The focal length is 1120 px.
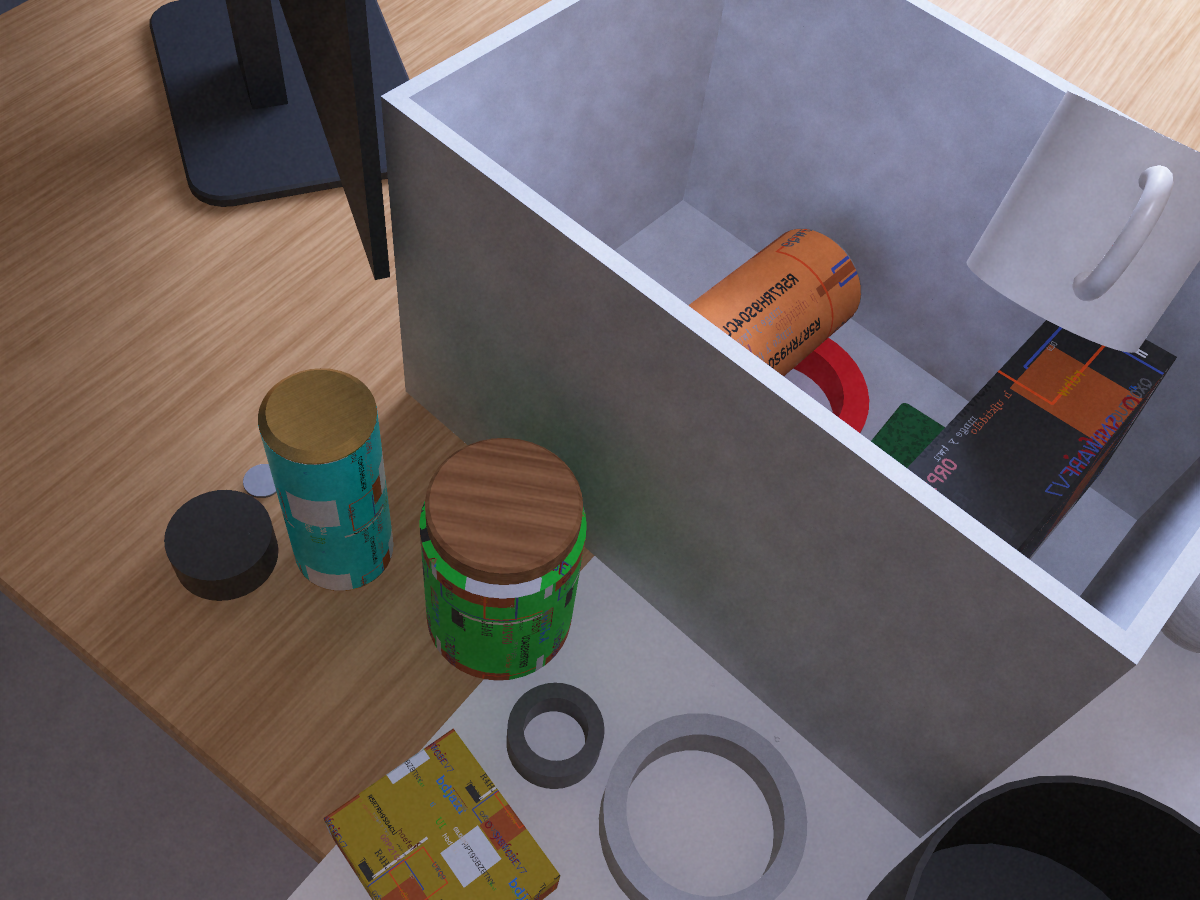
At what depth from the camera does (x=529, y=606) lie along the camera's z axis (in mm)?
510

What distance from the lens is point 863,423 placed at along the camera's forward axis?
2.180 feet

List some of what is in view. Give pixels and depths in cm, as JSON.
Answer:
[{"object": "coin", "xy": [259, 481], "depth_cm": 63.3}, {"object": "cylinder", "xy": [221, 545], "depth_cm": 58.5}]

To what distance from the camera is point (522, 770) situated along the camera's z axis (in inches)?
21.57

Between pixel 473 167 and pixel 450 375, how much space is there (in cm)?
16.5

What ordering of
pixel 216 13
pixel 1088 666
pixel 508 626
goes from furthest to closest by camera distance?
pixel 216 13 > pixel 508 626 > pixel 1088 666

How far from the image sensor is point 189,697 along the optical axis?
1.846 ft

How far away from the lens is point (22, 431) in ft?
2.096

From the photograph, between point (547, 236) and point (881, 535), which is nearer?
point (881, 535)

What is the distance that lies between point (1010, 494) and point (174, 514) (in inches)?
16.53

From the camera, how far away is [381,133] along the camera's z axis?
789 millimetres

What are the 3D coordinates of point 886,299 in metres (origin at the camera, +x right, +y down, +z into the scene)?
(0.182, -0.096, 0.710)

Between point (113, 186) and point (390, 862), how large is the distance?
497 millimetres

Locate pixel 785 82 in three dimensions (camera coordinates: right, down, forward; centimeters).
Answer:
(11.0, -21.8, 66.3)

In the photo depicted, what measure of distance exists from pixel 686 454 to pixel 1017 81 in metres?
0.260

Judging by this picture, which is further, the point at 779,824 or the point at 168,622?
the point at 168,622

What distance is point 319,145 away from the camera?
77.6 cm

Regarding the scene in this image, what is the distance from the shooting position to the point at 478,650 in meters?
0.547
